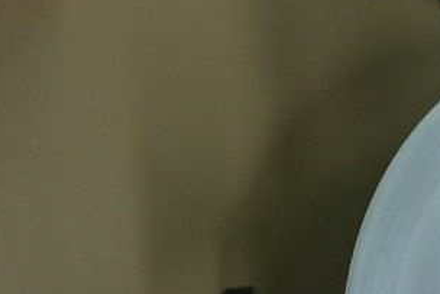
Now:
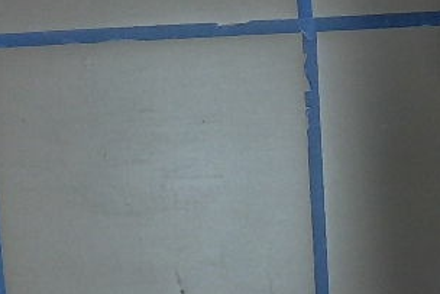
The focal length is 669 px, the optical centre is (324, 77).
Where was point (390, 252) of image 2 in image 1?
out of view
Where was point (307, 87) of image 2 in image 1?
out of view
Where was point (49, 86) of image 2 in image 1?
out of view
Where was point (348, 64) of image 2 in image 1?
out of view
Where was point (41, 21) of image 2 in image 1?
out of view
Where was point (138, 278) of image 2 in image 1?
out of view
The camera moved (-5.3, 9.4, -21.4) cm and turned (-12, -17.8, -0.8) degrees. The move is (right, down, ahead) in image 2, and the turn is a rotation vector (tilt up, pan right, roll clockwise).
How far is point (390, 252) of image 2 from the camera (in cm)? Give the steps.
Match in image 1: out of view, so can't triangulate
Depth by eye ≈ 48.9 cm
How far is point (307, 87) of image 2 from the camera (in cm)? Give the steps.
Match in image 1: out of view, so can't triangulate
Depth by eye ≈ 47.6 cm
